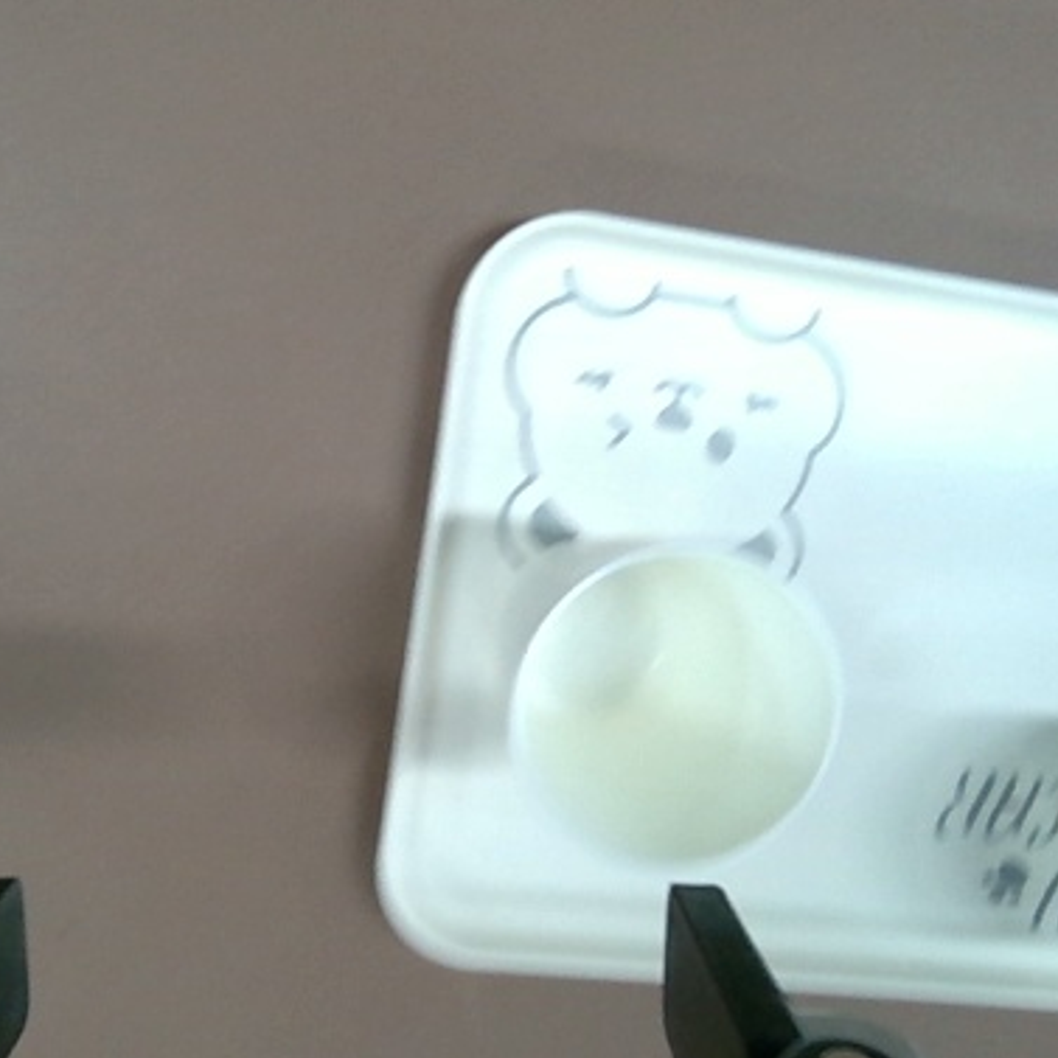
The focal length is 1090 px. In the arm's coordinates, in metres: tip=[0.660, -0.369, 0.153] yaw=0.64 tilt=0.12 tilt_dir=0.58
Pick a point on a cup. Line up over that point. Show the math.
Cup: at (674, 688)
Spot straight below the gripper: (315, 694)
Error right in the picture: about 0.108 m
Error up in the picture: about -0.002 m
Picture right, in the arm's axes = (cos(yaw), sin(yaw)) = (cos(0.64), sin(0.64)) = (0.802, 0.597)
Picture up, in the arm's axes = (-sin(yaw), cos(yaw)) = (-0.597, 0.802)
Move = error right * picture right + error up * picture up = 0.108 * (0.802, 0.597) + (-0.002) * (-0.597, 0.802) = (0.088, 0.063) m
Goal = tip + move = (0.660, -0.369) + (0.088, 0.063) = (0.748, -0.306) m
Length of the move = sqrt(0.088^2 + 0.063^2) = 0.108 m
Already lined up (within 0.02 m)? 0.108 >= 0.02, so no
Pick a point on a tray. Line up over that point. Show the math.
Tray: at (1031, 492)
Spot straight below the gripper: (315, 694)
Error right in the picture: about 0.222 m
Error up in the picture: about 0.054 m
Picture right, in the arm's axes = (cos(yaw), sin(yaw)) = (cos(0.64), sin(0.64)) = (0.802, 0.597)
Picture up, in the arm's axes = (-sin(yaw), cos(yaw)) = (-0.597, 0.802)
Move = error right * picture right + error up * picture up = 0.222 * (0.802, 0.597) + 0.054 * (-0.597, 0.802) = (0.146, 0.176) m
Goal = tip + move = (0.660, -0.369) + (0.146, 0.176) = (0.806, -0.193) m
Length of the move = sqrt(0.146^2 + 0.176^2) = 0.229 m
Already lined up (within 0.02 m)? 0.229 >= 0.02, so no
